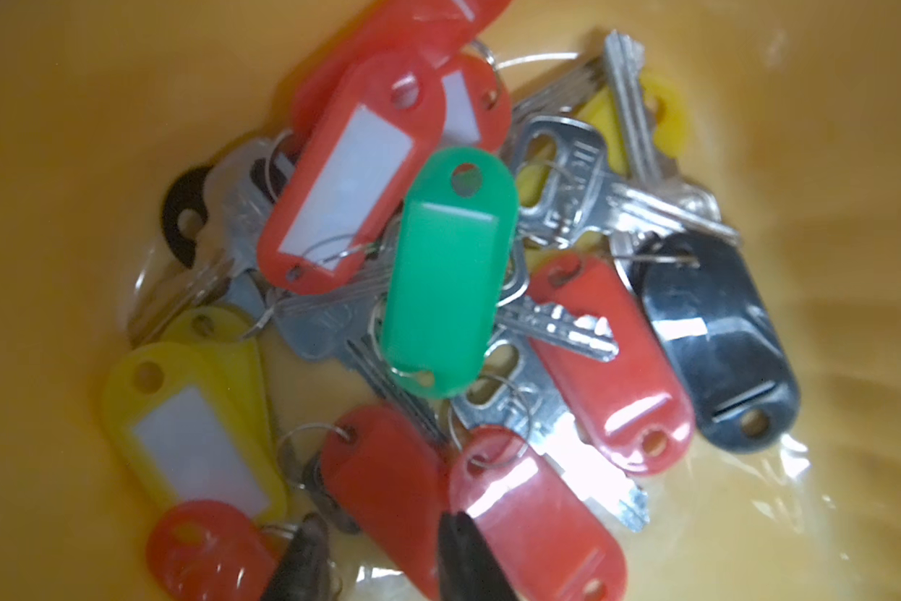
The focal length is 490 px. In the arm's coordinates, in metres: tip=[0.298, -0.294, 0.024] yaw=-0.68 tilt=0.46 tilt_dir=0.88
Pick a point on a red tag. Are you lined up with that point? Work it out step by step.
Red tag: pixel (381, 474)
Going straight down, the gripper lands at: (383, 515)
Gap right in the picture ≈ -0.001 m
Gap up in the picture ≈ 0.007 m
Picture right, in the arm's axes = (cos(yaw), sin(yaw)) = (cos(-0.68), sin(-0.68)) = (0.778, -0.629)
Picture up, in the arm's axes = (-sin(yaw), cos(yaw)) = (0.629, 0.778)
Move = gap right × picture right + gap up × picture up = -0.001 × (0.778, -0.629) + 0.007 × (0.629, 0.778) = (0.004, 0.006) m
Target = tip + move = (0.298, -0.294) + (0.004, 0.006) = (0.302, -0.288) m
Length of the move = √(0.004² + 0.006²) = 0.007 m
Lined up (within 0.02 m)? 0.007 < 0.02, so yes
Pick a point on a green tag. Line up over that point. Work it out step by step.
Green tag: pixel (445, 270)
Going straight down, the gripper lands at: (383, 515)
Gap right in the picture ≈ 0.011 m
Gap up in the picture ≈ 0.048 m
Picture right, in the arm's axes = (cos(yaw), sin(yaw)) = (cos(-0.68), sin(-0.68)) = (0.778, -0.629)
Picture up, in the arm's axes = (-sin(yaw), cos(yaw)) = (0.629, 0.778)
Move = gap right × picture right + gap up × picture up = 0.011 × (0.778, -0.629) + 0.048 × (0.629, 0.778) = (0.039, 0.030) m
Target = tip + move = (0.298, -0.294) + (0.039, 0.030) = (0.337, -0.264) m
Length of the move = √(0.039² + 0.030²) = 0.049 m
Lined up already (within 0.02 m)? 0.049 ≥ 0.02, so no
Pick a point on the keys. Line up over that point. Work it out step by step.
Keys: pixel (565, 181)
Going straight down, the gripper lands at: (383, 515)
Gap right in the picture ≈ 0.037 m
Gap up in the picture ≈ 0.065 m
Picture right, in the arm's axes = (cos(yaw), sin(yaw)) = (cos(-0.68), sin(-0.68)) = (0.778, -0.629)
Picture up, in the arm's axes = (-sin(yaw), cos(yaw)) = (0.629, 0.778)
Move = gap right × picture right + gap up × picture up = 0.037 × (0.778, -0.629) + 0.065 × (0.629, 0.778) = (0.070, 0.027) m
Target = tip + move = (0.298, -0.294) + (0.070, 0.027) = (0.368, -0.267) m
Length of the move = √(0.070² + 0.027²) = 0.075 m
Lined up already (within 0.02 m)? 0.075 ≥ 0.02, so no
